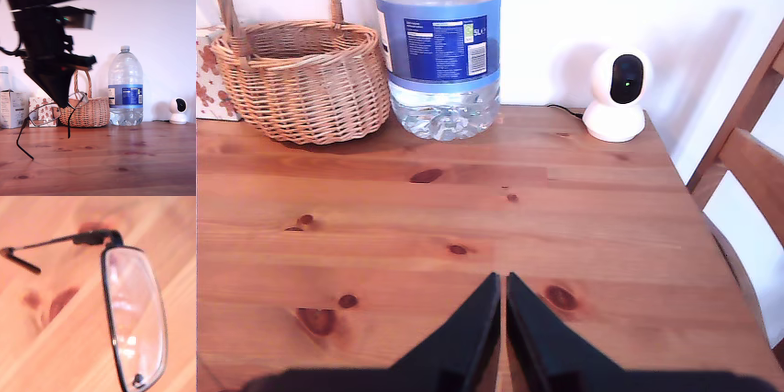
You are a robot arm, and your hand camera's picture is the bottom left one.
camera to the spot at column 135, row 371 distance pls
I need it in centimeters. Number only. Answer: 12.0
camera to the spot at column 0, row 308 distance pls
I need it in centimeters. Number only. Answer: 28.4
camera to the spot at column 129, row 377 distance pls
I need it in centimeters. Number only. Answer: 11.9
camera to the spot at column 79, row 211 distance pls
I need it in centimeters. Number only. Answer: 28.1
